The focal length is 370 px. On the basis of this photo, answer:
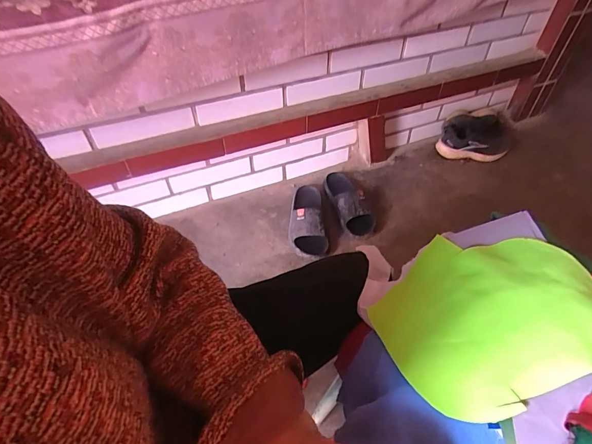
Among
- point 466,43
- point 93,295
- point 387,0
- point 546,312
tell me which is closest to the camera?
point 93,295

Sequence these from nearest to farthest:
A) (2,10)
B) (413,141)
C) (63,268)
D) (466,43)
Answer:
(63,268) → (2,10) → (466,43) → (413,141)

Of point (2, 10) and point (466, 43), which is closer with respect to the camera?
point (2, 10)

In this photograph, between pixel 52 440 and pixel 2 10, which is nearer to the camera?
pixel 52 440

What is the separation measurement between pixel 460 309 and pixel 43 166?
0.328 m

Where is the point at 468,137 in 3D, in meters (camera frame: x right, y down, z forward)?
(0.610, -0.300, 1.278)

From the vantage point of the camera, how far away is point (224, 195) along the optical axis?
1.169 m

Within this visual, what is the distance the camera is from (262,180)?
3.852ft

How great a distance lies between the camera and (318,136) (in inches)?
43.80

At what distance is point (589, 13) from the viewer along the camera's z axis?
1.193 meters

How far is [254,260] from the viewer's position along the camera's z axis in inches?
40.34

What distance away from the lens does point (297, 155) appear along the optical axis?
3.799ft

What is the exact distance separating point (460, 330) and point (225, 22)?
687 millimetres

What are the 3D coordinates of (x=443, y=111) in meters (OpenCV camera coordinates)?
(0.525, -0.393, 1.289)

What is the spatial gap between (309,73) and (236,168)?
0.343 metres

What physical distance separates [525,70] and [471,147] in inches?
13.40

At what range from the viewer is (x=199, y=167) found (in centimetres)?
101.1

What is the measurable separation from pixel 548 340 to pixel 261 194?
0.952 metres

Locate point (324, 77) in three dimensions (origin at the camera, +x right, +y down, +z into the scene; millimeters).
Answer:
(78, -396, 1002)

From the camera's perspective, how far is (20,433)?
16.3 centimetres

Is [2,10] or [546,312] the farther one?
[2,10]

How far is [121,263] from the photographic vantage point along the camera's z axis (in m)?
0.282

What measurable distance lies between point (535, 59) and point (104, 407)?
1.552 metres
